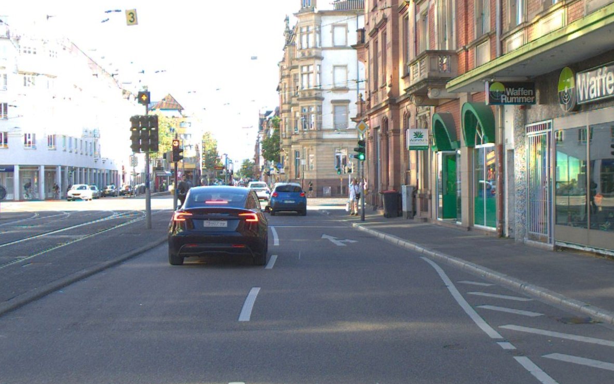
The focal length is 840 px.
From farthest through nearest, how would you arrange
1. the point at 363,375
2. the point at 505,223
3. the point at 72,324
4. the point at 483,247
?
1. the point at 505,223
2. the point at 483,247
3. the point at 72,324
4. the point at 363,375

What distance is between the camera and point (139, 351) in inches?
307

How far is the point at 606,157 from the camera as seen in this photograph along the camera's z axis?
19.4m

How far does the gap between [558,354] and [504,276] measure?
244 inches

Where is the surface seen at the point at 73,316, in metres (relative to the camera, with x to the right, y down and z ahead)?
(-2.67, 1.36, 9.72)

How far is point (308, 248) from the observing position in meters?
20.2

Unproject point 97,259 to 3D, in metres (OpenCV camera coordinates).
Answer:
(-4.05, 1.23, 16.42)

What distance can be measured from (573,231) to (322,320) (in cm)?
907

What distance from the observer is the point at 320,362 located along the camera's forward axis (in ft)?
23.8

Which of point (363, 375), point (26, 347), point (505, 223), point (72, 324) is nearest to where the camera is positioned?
point (363, 375)

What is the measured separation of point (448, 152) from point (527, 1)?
8.91m

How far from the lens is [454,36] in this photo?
86.4 feet

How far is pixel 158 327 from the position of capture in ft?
29.7

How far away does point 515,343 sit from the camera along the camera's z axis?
8.10m

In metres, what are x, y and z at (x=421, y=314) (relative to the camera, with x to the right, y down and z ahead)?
(1.37, 1.40, 10.09)

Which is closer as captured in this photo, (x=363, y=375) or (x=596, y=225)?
(x=363, y=375)

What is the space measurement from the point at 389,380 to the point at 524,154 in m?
14.0

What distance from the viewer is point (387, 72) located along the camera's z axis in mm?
37386

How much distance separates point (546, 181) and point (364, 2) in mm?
28153

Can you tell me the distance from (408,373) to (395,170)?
29750 mm

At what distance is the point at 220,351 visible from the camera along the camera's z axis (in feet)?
25.4

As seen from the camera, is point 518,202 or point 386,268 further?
point 518,202

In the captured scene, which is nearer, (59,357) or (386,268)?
(59,357)
